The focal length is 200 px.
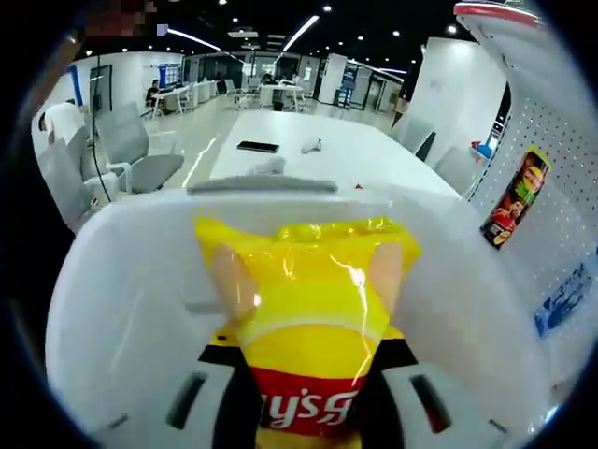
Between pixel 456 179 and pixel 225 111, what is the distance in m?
5.478

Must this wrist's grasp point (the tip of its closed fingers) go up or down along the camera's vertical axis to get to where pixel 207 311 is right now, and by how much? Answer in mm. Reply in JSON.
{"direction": "down", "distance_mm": 46}

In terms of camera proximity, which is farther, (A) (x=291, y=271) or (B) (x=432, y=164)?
(B) (x=432, y=164)

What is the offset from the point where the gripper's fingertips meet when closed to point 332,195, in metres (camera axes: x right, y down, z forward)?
(0.006, -0.077, 0.014)

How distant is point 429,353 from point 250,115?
147.5cm

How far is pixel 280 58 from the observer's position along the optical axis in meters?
4.828

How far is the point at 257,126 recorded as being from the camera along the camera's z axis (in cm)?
98.3

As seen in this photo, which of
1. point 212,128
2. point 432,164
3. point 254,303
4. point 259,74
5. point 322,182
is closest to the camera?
point 254,303

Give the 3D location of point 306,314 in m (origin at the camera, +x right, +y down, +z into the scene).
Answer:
(-0.001, 0.030, 0.062)

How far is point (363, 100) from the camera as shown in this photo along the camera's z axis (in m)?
5.647

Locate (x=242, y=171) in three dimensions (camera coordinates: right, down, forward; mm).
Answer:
(-211, -172, 594)

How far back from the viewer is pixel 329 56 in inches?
185.09

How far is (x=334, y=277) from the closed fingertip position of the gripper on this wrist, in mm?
70

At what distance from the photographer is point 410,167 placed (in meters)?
0.932

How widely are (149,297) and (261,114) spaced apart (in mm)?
1417

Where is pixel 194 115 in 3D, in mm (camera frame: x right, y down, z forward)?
(-3043, -2942, 4049)

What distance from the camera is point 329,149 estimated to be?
0.864 metres

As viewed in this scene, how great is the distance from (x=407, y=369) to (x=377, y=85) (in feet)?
24.014

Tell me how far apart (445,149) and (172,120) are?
5966mm

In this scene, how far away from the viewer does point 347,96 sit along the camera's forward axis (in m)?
5.662

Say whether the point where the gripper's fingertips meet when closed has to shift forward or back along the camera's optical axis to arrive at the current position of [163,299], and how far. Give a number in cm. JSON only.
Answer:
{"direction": "forward", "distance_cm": 2.9}

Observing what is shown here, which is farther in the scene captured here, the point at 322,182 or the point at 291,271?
the point at 322,182

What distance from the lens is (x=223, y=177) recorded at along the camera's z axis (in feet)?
1.818

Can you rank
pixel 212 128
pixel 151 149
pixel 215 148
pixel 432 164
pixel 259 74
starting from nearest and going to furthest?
pixel 151 149, pixel 432 164, pixel 215 148, pixel 212 128, pixel 259 74

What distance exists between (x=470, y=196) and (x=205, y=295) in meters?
0.616

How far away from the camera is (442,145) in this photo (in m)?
2.077

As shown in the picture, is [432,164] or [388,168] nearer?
[388,168]
